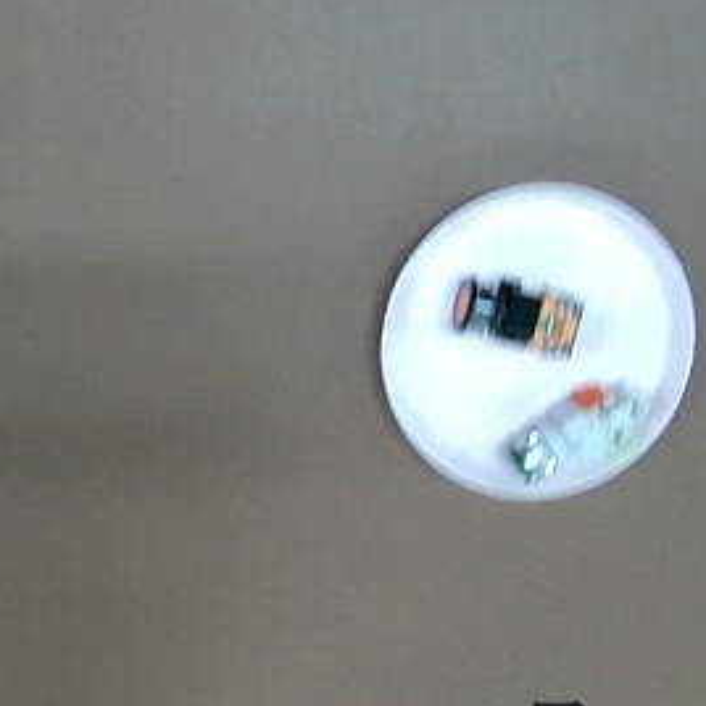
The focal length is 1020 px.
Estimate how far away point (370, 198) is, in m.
0.595
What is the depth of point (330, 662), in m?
0.654
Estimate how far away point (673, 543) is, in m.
0.643
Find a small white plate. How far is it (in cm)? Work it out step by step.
Position in the image: (459, 391)
Edge pixels: (538, 185), (538, 499)
Span in the image = 499 - 185 = 314 px
True span ≈ 18.6 cm
Depth = focal length * true span / span in the image = 1020 * 18.6 / 314 = 60.4 cm
